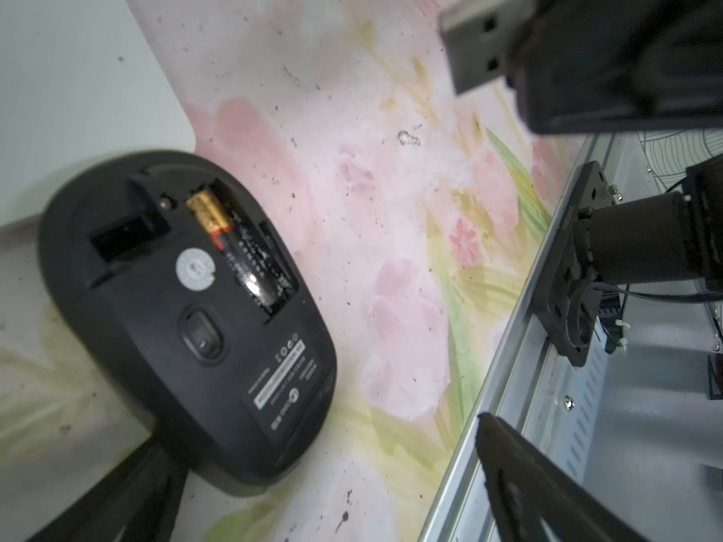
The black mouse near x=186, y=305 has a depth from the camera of 3 in.
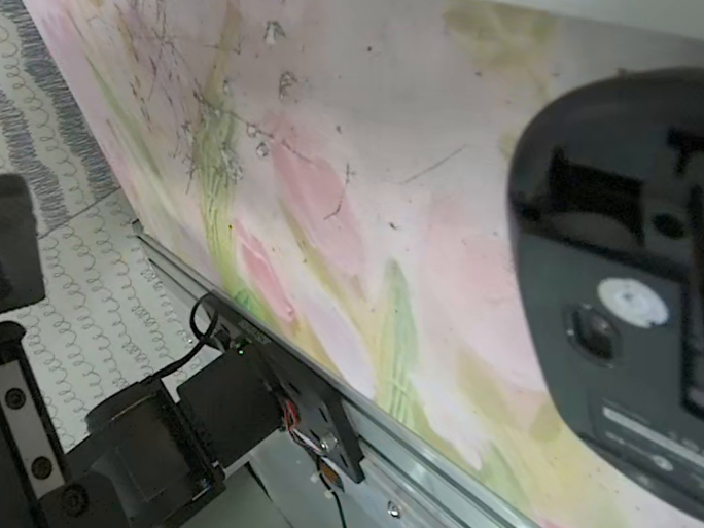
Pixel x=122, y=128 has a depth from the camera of 20 in.
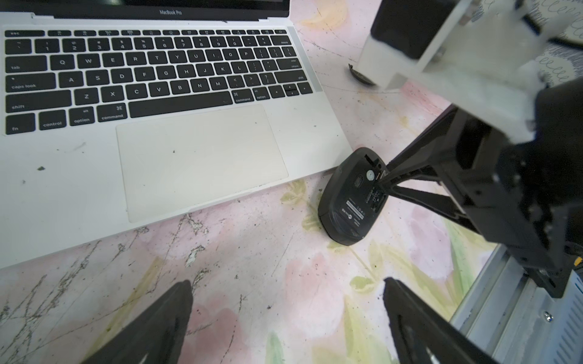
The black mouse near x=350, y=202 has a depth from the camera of 7 in.
